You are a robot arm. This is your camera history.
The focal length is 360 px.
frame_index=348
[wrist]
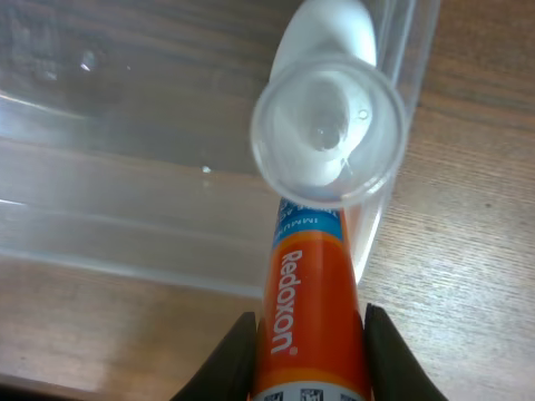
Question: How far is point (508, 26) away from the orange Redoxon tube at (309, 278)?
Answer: 18.1 centimetres

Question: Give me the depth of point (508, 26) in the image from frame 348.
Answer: 17.6 centimetres

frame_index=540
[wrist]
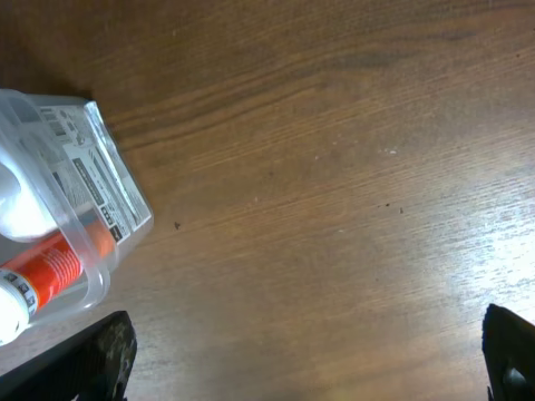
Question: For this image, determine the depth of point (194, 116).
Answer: 26.9 centimetres

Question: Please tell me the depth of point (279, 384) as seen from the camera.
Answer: 33.2 centimetres

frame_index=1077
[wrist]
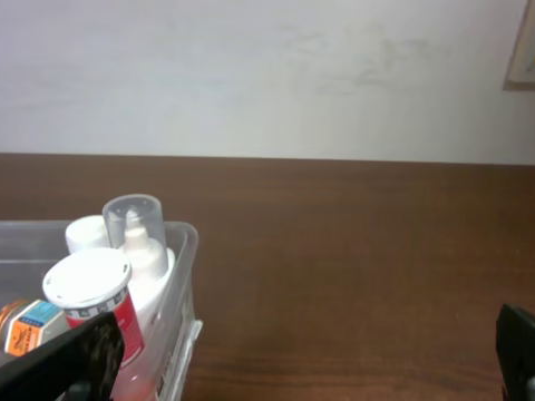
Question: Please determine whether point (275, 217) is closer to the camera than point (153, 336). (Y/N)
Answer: N

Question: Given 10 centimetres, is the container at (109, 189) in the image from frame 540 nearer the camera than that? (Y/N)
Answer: N

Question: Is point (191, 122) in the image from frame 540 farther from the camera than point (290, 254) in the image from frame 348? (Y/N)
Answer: Y

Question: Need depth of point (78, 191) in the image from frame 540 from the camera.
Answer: 21.3 centimetres

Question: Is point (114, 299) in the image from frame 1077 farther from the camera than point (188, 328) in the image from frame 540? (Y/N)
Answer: N

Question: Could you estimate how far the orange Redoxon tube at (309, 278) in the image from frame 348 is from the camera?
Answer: 8.8 centimetres

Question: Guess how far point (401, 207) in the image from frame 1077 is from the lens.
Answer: 47.9 centimetres

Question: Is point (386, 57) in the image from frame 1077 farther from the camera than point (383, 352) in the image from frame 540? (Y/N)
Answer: Y

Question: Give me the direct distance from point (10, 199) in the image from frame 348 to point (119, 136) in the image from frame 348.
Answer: 10.0 centimetres

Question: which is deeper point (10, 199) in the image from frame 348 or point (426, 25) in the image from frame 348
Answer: point (10, 199) in the image from frame 348

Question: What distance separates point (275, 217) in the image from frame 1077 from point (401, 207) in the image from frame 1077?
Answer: 17.2 centimetres

